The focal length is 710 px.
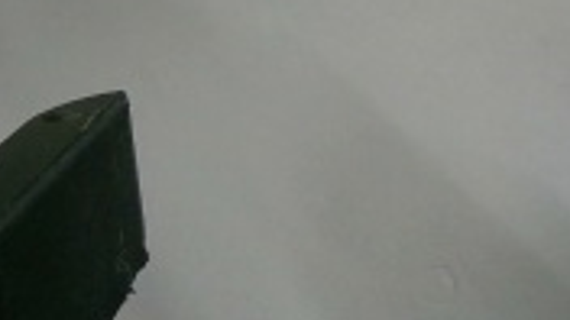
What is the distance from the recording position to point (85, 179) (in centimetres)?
8.6

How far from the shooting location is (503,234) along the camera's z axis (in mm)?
128

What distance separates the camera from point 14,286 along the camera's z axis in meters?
0.07

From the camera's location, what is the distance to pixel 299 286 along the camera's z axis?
0.14m

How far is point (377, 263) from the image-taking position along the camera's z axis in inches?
5.26

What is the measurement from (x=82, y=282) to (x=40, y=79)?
4.33 inches

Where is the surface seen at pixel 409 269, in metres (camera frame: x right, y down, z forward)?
(0.024, 0.021, 0.131)

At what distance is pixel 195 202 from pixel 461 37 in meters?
0.07

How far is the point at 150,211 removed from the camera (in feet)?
0.51

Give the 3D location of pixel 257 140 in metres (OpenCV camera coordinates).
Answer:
(-0.005, -0.004, 0.154)

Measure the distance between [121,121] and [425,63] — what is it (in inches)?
3.00

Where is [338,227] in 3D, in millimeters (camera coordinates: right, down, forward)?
(11, 13, 139)

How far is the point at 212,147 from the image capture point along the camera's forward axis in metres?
0.16

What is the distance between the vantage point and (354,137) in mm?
147

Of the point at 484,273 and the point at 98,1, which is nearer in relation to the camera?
the point at 484,273

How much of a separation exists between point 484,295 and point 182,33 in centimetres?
9.7

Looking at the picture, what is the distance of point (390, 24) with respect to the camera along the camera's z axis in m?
0.16

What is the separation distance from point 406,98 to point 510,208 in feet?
0.11

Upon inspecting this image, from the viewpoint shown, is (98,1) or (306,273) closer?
(306,273)

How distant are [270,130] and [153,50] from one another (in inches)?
1.62
